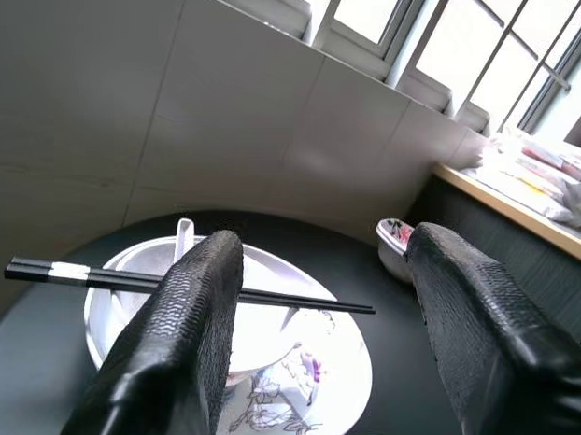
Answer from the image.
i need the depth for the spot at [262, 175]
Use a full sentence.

The spot at [262, 175] lies at roughly 56.3cm from the camera.

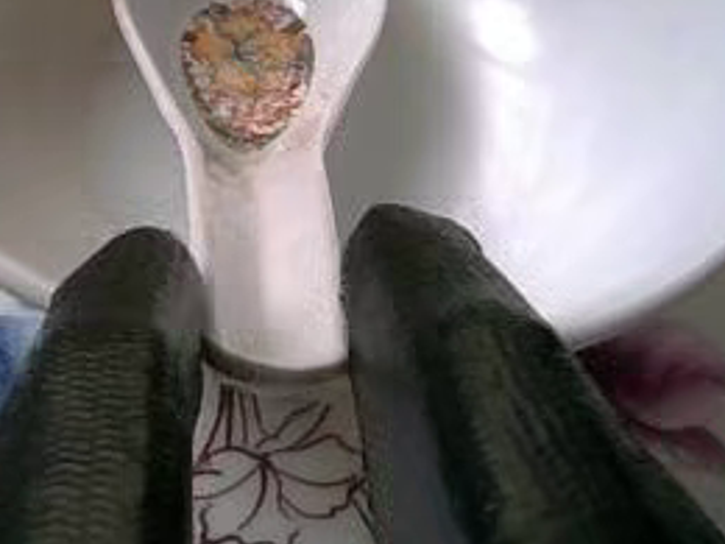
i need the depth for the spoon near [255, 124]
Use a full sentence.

The spoon near [255, 124] lies at roughly 15.5cm from the camera.

